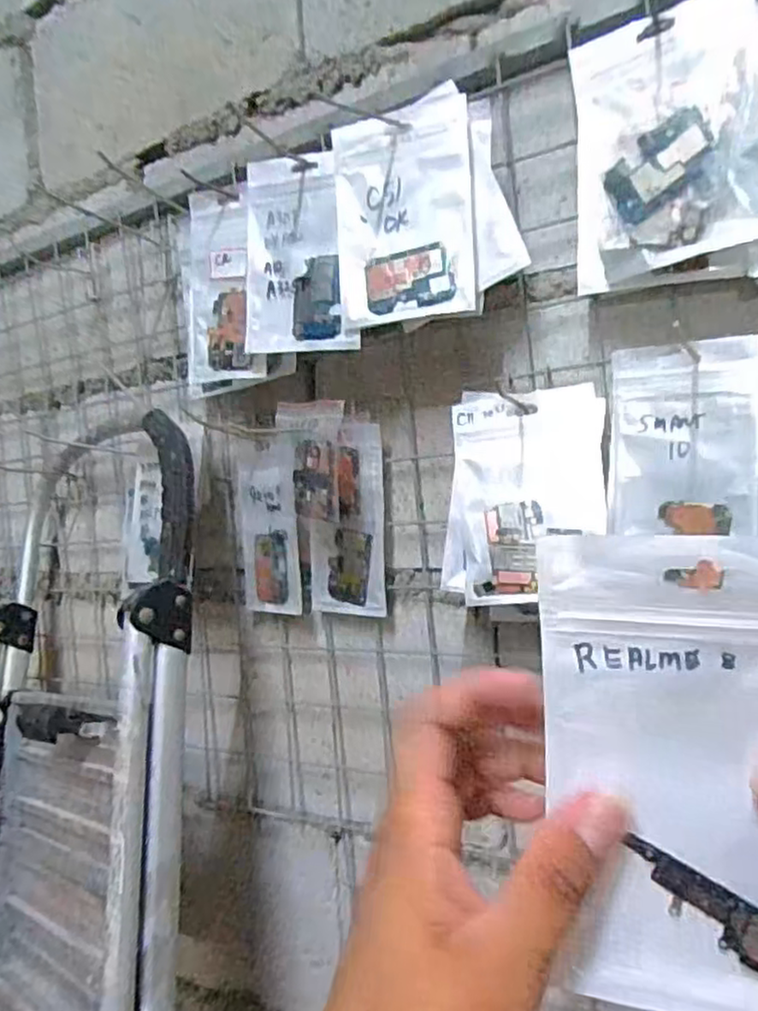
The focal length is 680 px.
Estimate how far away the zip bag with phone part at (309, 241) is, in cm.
54.7
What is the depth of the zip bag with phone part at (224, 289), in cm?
59.6
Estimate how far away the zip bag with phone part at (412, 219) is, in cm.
50.8
